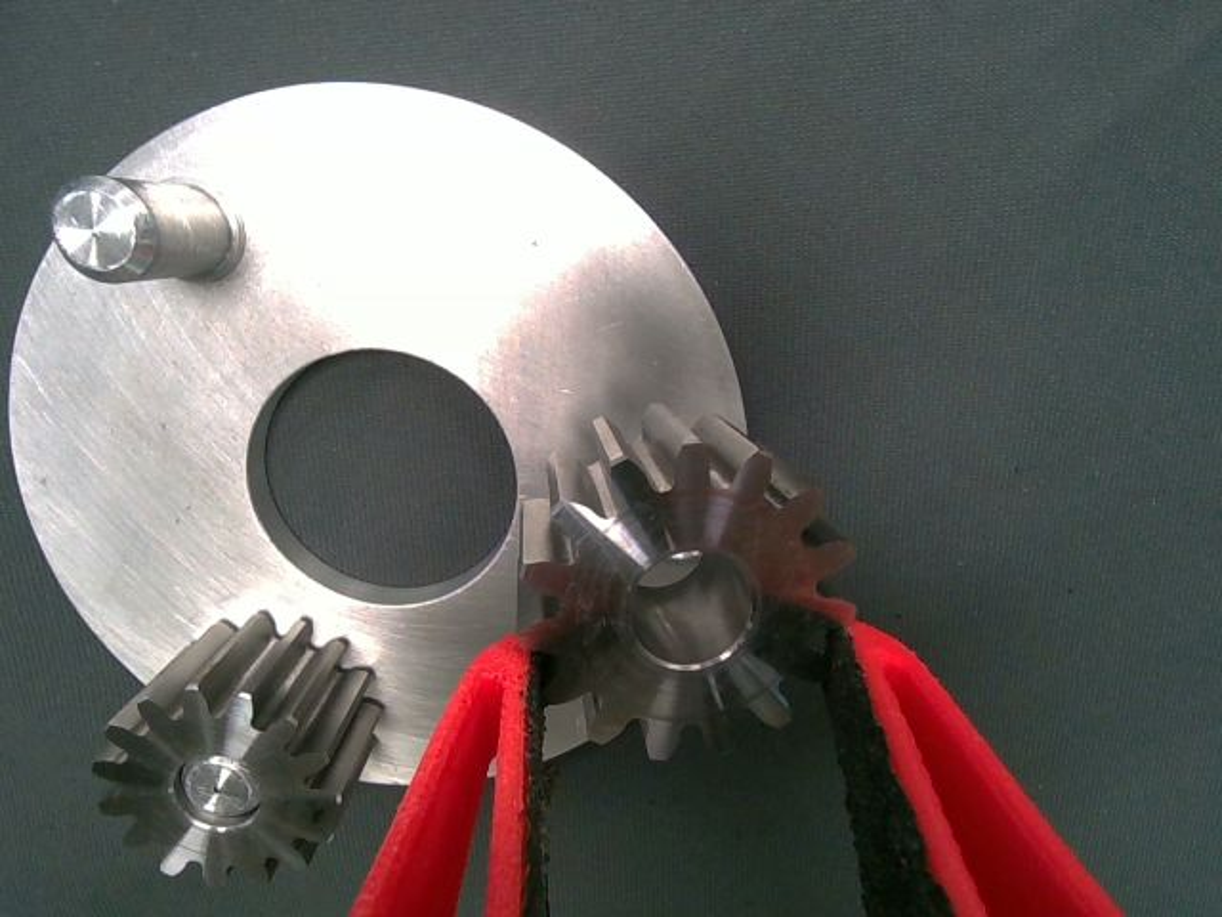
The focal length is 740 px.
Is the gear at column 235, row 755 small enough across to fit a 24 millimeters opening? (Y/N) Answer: N
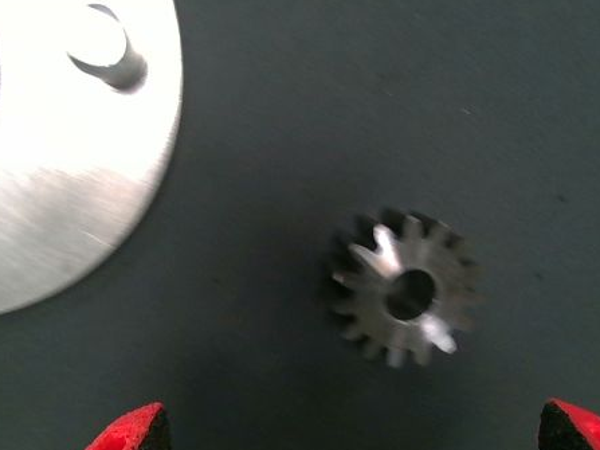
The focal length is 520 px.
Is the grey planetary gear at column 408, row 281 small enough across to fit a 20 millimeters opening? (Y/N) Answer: N
